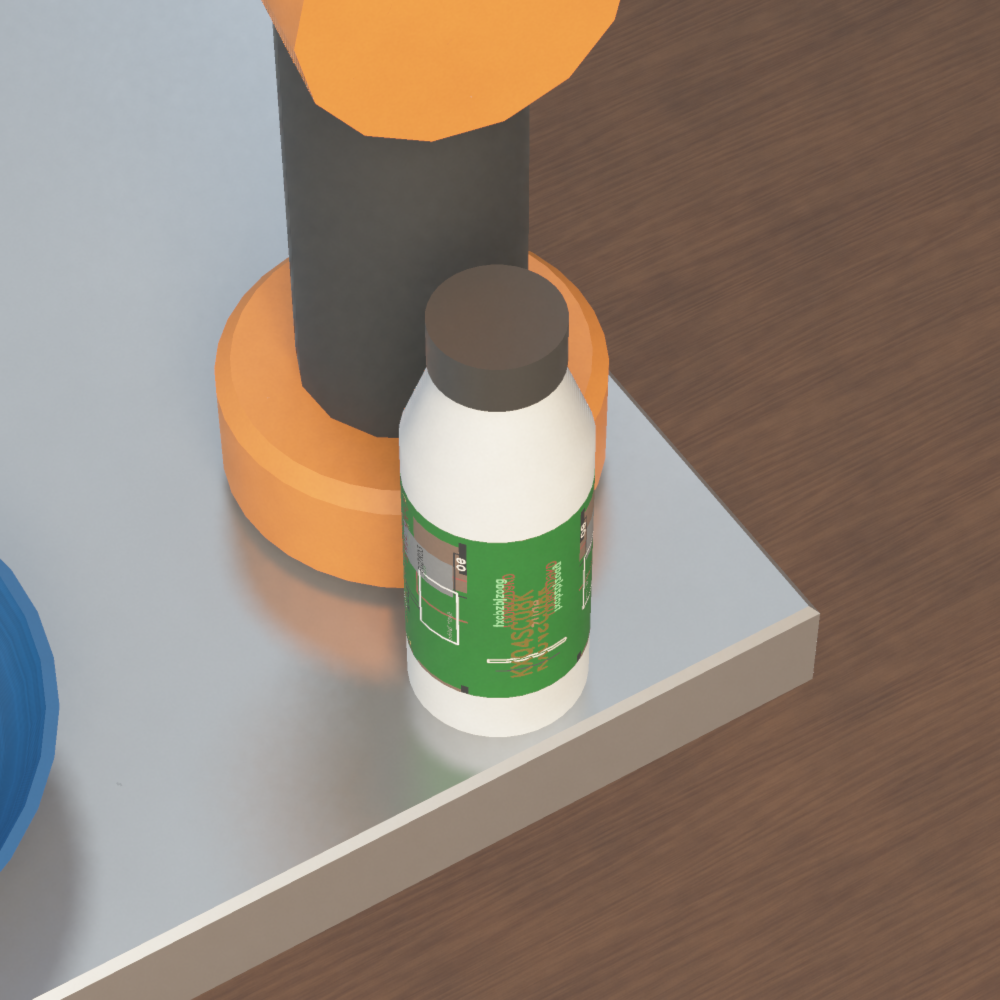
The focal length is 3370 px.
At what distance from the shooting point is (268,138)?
2.967 feet

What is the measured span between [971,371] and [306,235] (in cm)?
126.8

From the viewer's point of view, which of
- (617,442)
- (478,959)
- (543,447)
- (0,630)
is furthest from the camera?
(478,959)

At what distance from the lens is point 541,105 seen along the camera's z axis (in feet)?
6.977

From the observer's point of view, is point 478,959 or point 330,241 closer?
point 330,241

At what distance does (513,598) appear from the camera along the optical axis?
2.420 ft

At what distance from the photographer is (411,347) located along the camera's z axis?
0.765 m

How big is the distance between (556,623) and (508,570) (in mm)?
27

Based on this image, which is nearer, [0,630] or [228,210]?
[0,630]

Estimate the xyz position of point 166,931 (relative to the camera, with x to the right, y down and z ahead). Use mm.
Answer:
(-73, 95, 743)

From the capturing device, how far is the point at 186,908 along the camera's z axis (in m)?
0.747

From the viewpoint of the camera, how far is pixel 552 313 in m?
0.700

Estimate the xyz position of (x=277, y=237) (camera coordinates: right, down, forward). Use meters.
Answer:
(-0.058, -0.069, 0.880)

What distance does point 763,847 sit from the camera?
5.787ft

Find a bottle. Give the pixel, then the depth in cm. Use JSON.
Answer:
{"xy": [497, 507], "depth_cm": 71.4}

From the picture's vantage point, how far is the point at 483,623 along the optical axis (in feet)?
2.442

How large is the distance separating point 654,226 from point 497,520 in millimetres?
1355

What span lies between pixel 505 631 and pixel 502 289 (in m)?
0.084
